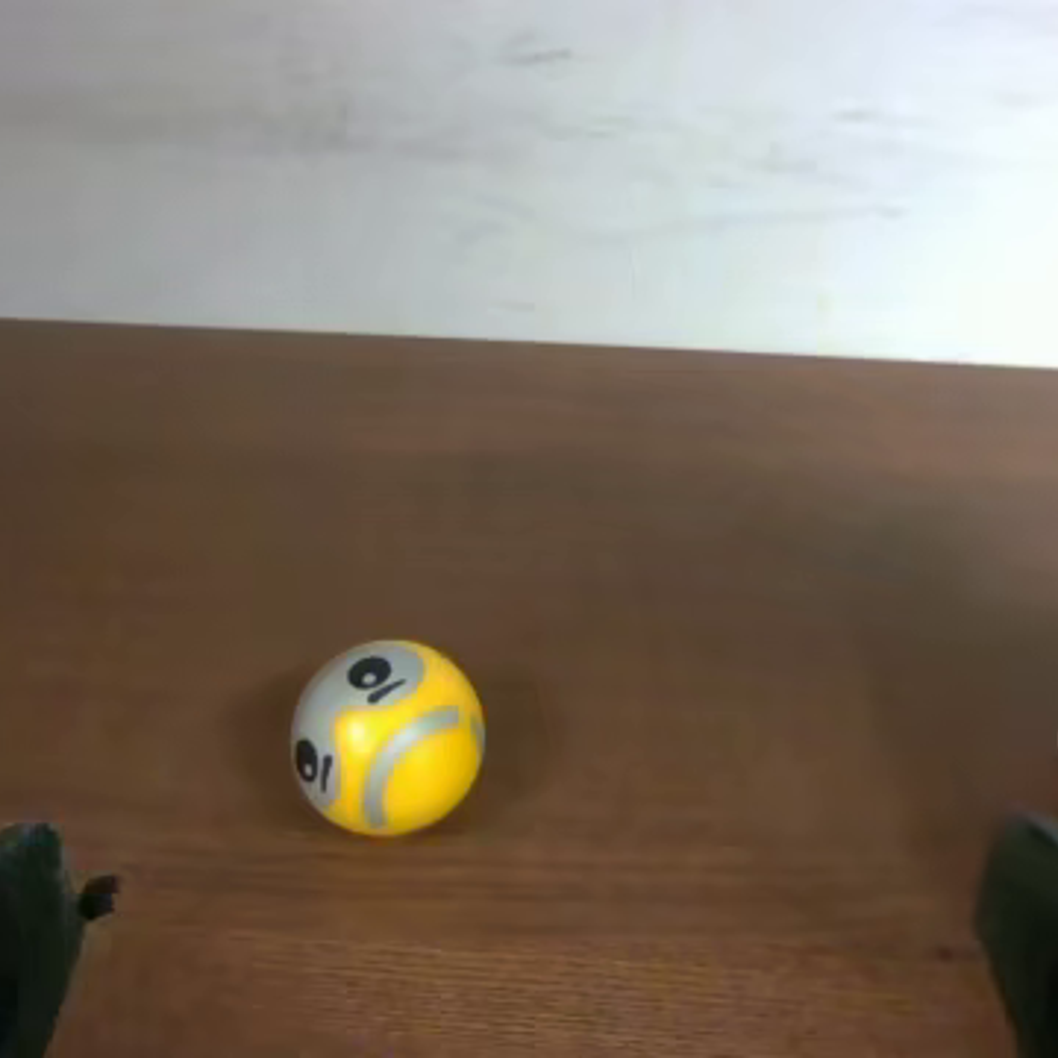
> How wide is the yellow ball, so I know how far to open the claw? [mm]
approximately 57 mm
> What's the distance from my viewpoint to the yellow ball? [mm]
approximately 274 mm
